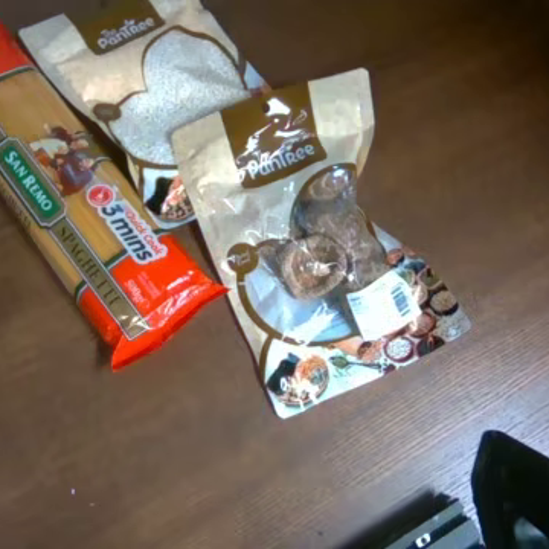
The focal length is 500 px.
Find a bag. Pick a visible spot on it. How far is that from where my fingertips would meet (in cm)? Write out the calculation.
Where the fingertips would meet: at (229, 455), depth ≈ 9.5 cm
Bag: at (345, 305), depth ≈ 37.1 cm
Ahead = object depth − fingertip depth = 37.1 − 9.5 = 27.6 cm
Right of the fingertips ≈ 8.6 cm
Down from the fingertips ≈ -1.1 cm
Total distance = √(ahead² + right² + down²) = √(27.6² + 8.6² + (-1.1)²) = 28.9 cm
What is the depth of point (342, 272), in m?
0.361
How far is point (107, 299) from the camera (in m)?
0.344
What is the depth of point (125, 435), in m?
0.349
